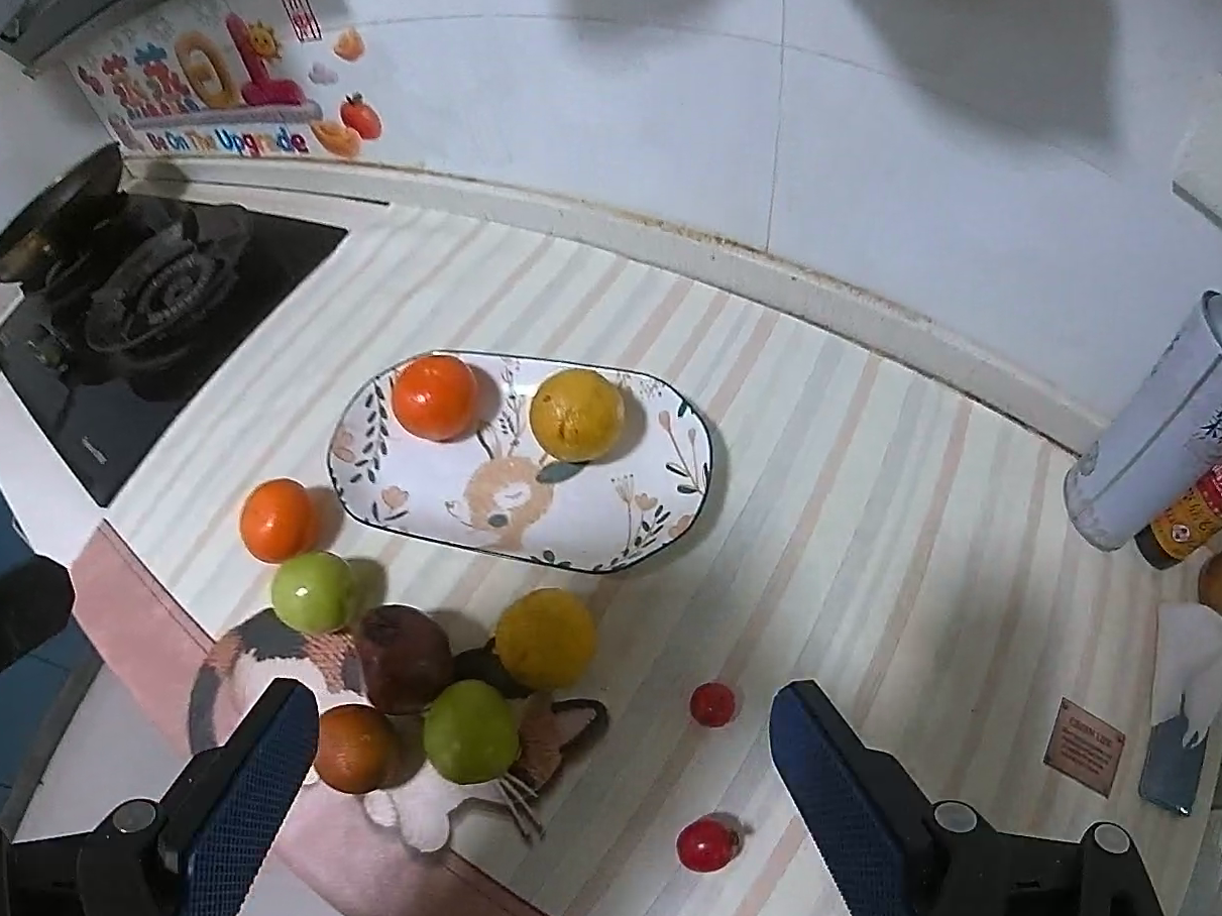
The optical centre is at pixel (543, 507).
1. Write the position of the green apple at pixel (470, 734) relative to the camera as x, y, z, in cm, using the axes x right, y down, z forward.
(-3.9, 11.9, 32.5)
